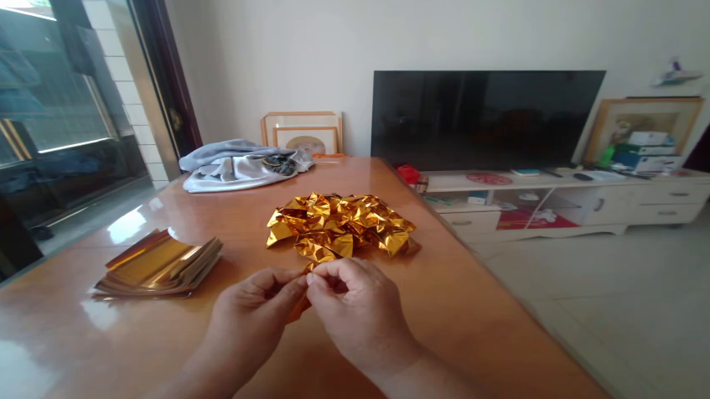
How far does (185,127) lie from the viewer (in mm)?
1287

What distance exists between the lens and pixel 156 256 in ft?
1.539

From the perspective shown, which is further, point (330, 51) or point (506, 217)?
point (506, 217)

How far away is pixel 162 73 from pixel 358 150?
107.2 cm

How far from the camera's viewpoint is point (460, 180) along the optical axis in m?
1.626

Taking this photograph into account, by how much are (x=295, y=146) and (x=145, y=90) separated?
818 mm

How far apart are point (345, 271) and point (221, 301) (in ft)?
0.410

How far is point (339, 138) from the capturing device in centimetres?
160.8

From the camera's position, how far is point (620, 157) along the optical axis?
186.9 cm

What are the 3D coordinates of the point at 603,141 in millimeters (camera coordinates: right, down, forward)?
(1722, -547, 1880)

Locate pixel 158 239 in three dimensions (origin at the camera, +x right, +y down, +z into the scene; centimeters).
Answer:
(-36.2, 9.7, 49.5)

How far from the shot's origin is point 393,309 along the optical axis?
27.2 cm

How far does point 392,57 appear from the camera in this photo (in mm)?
1196

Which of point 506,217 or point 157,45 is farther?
point 506,217

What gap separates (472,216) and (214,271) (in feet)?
4.867

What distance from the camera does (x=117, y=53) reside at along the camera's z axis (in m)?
1.035

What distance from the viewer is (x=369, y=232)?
0.557 metres

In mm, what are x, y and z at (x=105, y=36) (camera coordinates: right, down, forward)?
(-1080, -936, 989)

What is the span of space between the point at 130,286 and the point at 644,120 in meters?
3.054

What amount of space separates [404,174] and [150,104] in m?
1.370
